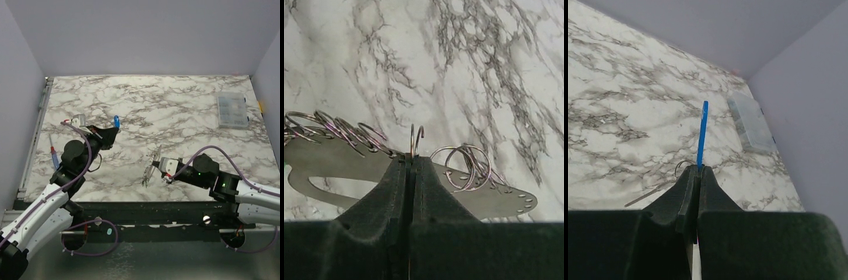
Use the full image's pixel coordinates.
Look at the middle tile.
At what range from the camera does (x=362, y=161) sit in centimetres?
15.5

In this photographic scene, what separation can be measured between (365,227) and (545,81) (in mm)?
527

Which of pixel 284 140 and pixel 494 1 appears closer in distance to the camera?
pixel 284 140

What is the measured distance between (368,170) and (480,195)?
61mm

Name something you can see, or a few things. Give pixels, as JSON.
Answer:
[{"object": "keyring", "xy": [326, 161]}]

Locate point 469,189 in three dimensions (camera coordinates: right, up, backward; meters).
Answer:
(0.024, -0.025, -0.171)

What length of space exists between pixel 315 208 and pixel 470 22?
36.3 centimetres

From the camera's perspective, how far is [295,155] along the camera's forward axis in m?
0.15

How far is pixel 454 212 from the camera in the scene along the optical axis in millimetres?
83

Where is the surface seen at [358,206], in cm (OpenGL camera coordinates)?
(-1.8, -1.8, -8.9)

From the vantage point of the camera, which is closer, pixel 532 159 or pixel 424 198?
pixel 424 198

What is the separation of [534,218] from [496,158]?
0.09 meters

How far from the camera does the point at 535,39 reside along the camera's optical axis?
1.884ft

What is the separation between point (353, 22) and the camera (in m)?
0.40

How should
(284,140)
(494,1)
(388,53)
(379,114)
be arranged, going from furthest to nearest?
(494,1) > (388,53) > (379,114) > (284,140)

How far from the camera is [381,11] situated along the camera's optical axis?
42.7cm

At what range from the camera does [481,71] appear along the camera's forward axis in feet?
1.56

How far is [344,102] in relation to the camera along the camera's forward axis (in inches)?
13.93
